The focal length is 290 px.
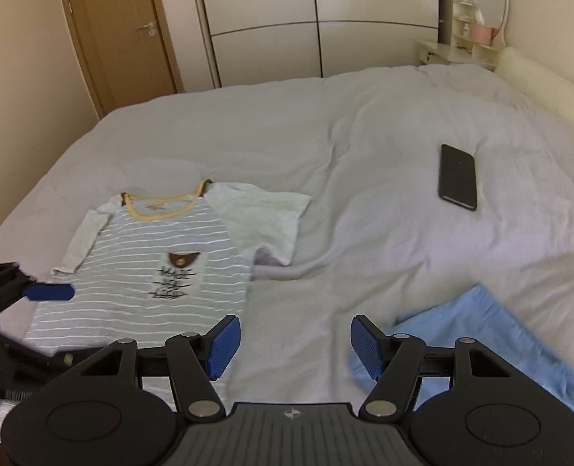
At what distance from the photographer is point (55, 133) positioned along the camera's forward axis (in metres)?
1.631

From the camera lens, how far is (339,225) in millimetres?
504

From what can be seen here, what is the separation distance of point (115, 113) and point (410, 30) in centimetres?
195.0

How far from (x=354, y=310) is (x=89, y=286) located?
1.603ft

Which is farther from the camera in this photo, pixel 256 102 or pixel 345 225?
pixel 256 102

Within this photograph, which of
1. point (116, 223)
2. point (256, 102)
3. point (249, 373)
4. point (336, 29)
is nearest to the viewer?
point (249, 373)

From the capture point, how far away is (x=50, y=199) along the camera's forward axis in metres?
0.752

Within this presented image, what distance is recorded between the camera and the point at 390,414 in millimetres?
52

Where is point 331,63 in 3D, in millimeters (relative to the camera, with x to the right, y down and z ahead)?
(317, -1246, 1896)

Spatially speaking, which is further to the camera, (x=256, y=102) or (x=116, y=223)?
(x=256, y=102)

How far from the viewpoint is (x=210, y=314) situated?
416 millimetres

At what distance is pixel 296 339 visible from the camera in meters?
0.375

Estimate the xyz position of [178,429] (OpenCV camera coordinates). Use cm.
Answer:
(-2.3, 4.1, 4.9)

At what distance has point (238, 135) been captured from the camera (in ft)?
2.725

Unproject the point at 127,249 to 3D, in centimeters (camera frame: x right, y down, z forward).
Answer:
(-33.3, 2.9, 55.4)

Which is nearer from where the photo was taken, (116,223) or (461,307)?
(461,307)

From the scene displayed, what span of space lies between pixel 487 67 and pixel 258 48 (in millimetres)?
1518

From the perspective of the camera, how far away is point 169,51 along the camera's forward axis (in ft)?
5.693

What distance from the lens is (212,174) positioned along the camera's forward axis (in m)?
0.700

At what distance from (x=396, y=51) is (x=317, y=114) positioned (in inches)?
57.66

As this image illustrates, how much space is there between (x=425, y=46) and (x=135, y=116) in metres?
1.822

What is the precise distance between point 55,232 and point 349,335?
786 millimetres

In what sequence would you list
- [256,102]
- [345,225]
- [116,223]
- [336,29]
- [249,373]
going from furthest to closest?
[336,29] → [256,102] → [116,223] → [345,225] → [249,373]
